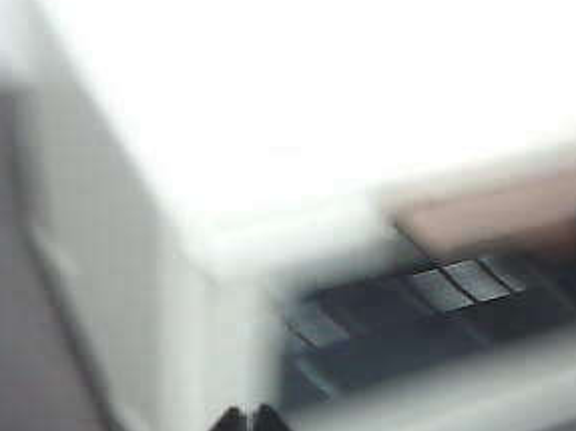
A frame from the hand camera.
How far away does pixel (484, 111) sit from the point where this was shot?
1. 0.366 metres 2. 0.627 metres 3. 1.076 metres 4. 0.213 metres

1.

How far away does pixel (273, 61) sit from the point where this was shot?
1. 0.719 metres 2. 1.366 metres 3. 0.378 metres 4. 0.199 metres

3.

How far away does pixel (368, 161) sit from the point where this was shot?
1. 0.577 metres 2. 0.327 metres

2.

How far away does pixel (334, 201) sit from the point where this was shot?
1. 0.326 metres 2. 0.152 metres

1.

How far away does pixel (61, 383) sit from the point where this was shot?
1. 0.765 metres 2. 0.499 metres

2.

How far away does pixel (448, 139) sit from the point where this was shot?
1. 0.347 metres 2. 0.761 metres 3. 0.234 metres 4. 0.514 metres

1.

